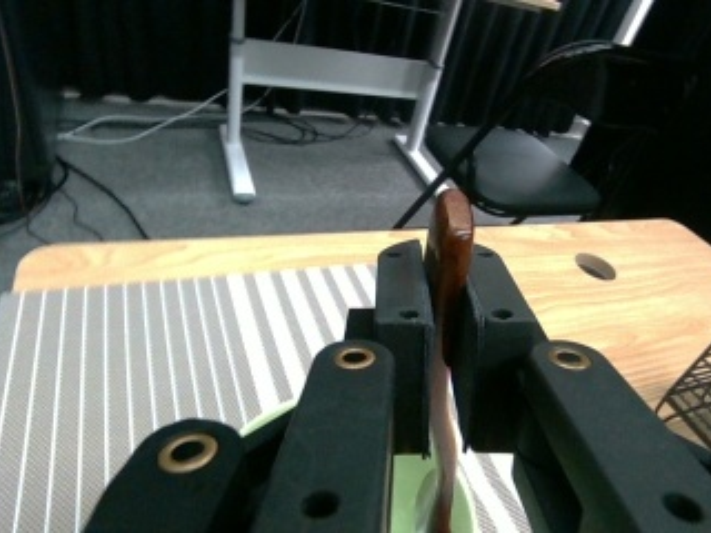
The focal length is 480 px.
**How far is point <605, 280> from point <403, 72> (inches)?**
61.2in

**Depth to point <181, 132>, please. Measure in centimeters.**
187.3cm

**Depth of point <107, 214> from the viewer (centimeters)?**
141.2cm

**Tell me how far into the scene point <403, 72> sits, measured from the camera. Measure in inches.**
73.4in

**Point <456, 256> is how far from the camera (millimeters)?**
86mm

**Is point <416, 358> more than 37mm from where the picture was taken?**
yes

